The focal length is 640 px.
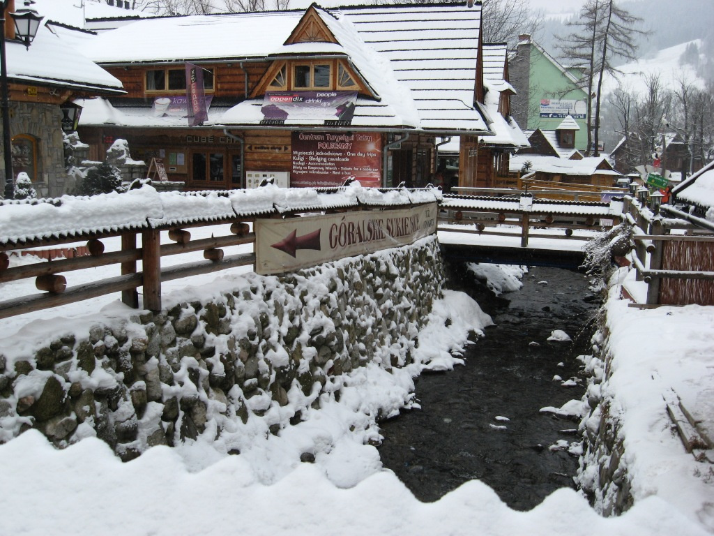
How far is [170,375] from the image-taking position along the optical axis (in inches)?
244

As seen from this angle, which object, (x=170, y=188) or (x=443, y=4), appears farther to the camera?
(x=443, y=4)

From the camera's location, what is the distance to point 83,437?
5125 mm

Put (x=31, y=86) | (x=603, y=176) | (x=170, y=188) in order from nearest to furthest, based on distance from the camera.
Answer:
(x=31, y=86) → (x=170, y=188) → (x=603, y=176)

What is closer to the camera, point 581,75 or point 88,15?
point 88,15

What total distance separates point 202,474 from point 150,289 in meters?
3.53

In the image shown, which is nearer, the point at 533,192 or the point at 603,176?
the point at 533,192

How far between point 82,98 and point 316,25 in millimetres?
7392

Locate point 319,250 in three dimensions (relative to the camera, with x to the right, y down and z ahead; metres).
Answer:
(-0.57, -0.27, 9.68)

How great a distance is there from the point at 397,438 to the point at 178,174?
17596mm

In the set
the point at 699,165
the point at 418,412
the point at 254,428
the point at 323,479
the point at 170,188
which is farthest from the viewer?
the point at 699,165

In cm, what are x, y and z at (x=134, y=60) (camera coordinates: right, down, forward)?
(-802, -747, 2286)

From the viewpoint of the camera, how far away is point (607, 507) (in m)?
5.25

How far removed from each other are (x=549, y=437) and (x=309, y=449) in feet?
12.0

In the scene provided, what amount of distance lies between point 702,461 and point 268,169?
709 inches

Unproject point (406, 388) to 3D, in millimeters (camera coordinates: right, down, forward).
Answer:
(827, 2023, 10680)

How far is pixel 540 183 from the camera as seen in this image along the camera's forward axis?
31922 millimetres

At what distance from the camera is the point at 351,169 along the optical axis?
2031 centimetres

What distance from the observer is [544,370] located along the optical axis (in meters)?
12.2

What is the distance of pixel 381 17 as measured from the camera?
25.2m

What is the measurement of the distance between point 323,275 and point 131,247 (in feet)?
12.6

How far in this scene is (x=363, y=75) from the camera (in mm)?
19875

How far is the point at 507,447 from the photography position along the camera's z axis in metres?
8.77
